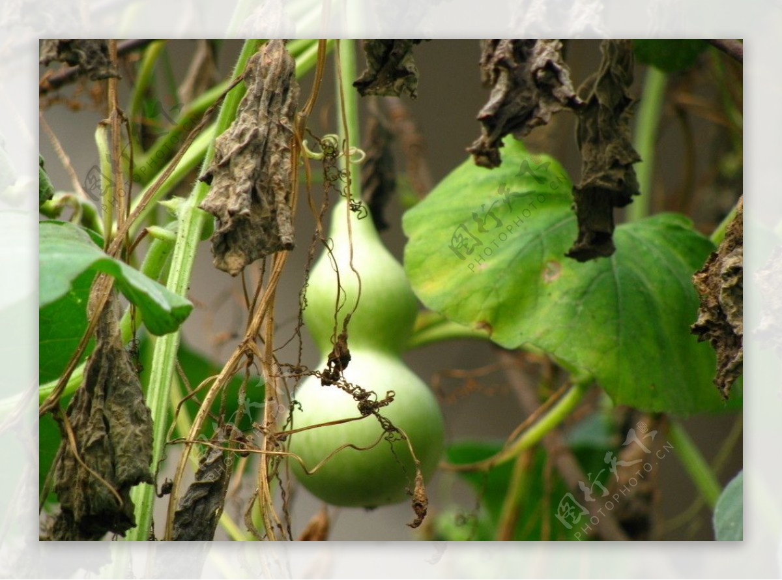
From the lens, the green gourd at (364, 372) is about 84.4 cm away.
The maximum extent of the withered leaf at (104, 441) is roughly 13.3 cm.
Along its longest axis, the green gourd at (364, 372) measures 18.9 cm.
